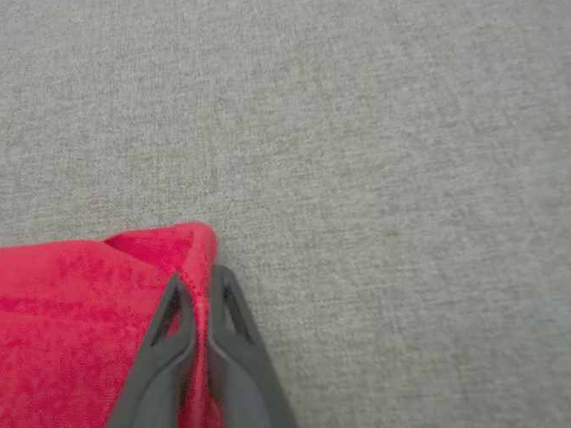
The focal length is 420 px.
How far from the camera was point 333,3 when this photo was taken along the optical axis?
0.530 ft

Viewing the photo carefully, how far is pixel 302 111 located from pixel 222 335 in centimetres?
8.0

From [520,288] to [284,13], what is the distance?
11.8cm

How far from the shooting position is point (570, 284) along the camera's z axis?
10.7 cm

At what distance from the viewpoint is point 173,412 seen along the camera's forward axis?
2.44 inches

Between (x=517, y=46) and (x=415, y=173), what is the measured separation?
6.0 centimetres

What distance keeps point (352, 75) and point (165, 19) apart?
3.14 inches

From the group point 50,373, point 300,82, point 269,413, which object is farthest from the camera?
point 300,82

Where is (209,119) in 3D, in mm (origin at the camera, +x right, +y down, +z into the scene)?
(-24, -30, 133)

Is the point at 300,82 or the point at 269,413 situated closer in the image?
the point at 269,413

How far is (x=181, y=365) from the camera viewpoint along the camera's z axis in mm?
70

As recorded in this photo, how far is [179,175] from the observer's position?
0.122 metres

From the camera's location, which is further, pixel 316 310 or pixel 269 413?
pixel 316 310

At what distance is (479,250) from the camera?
0.363 ft

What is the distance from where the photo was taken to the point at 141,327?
0.094 m

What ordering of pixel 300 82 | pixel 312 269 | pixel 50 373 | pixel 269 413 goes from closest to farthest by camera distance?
pixel 269 413
pixel 50 373
pixel 312 269
pixel 300 82

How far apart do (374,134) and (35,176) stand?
0.342 feet

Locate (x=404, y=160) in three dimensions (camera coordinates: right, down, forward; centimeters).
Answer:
(3.1, -1.5, 12.4)

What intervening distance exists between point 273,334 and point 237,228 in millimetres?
29

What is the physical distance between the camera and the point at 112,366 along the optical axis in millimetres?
90

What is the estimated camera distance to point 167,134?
13.0cm

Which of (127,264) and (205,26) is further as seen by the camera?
(205,26)

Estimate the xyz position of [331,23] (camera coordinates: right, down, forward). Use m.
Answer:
(0.016, -0.068, 0.155)
